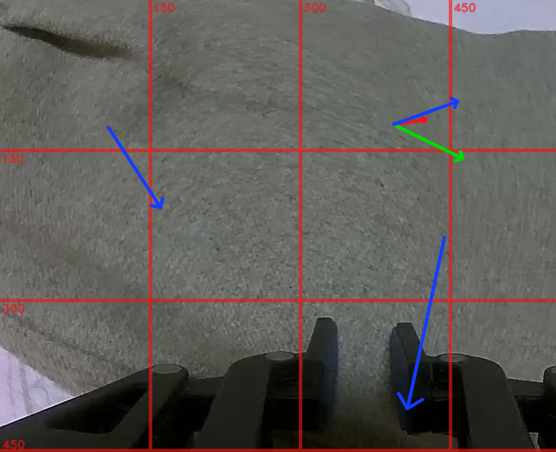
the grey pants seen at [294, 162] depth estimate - 192 millimeters
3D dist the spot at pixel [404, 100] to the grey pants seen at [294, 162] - 65 millimeters
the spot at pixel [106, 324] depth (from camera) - 151 millimeters
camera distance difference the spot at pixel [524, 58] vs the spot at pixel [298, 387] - 151 millimeters
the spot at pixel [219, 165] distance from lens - 188 millimeters
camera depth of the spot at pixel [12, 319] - 148 millimeters
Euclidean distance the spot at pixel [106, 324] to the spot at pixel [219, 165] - 71 millimeters
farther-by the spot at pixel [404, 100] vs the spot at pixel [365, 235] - 41 millimeters
